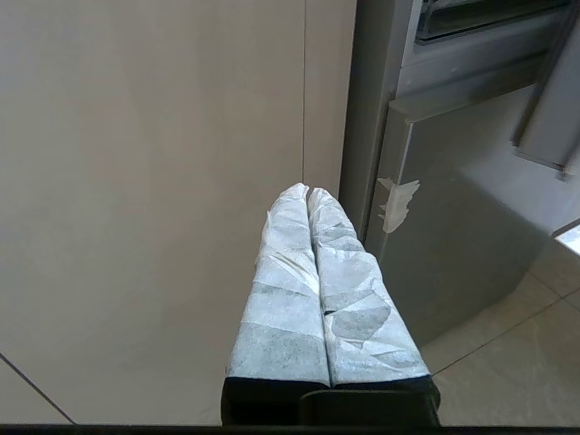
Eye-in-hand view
Q1. Give me the depth of the spot at pixel (x=243, y=283). Give it in inches. Round it.
A1. It's about 25 inches away.

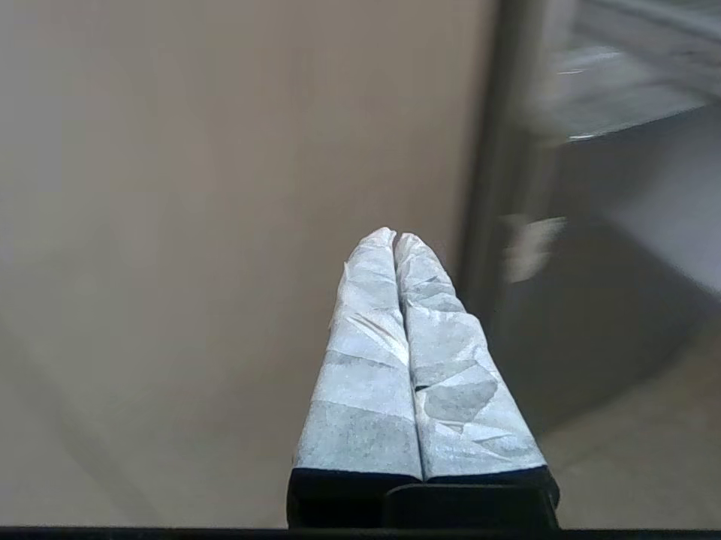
Q2. Give me the depth of the spot at pixel (x=530, y=218). Give it in inches. Round it.
A2. It's about 23 inches away.

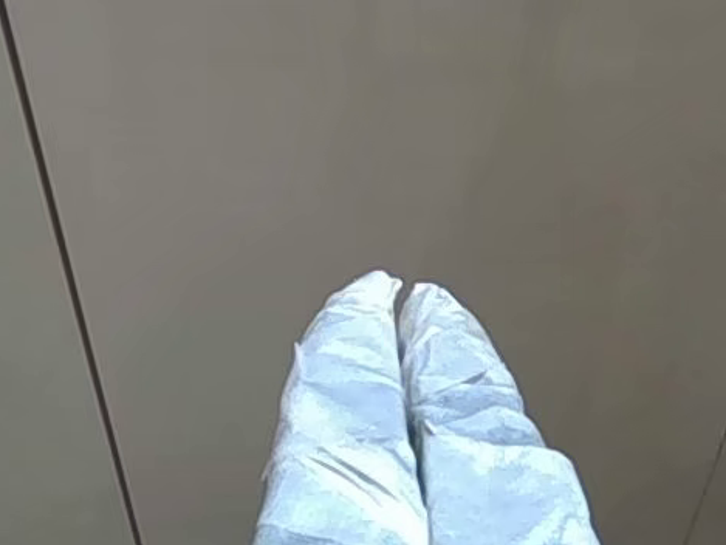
Q3. Give me the depth of the spot at pixel (x=646, y=109). Give it in inches. Round it.
A3. It's about 23 inches away.

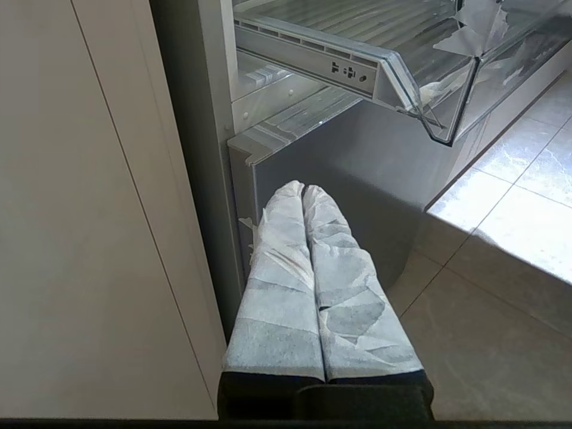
Q4. Give me the depth of the spot at pixel (x=135, y=24). Give it in inches. Round it.
A4. It's about 13 inches away.

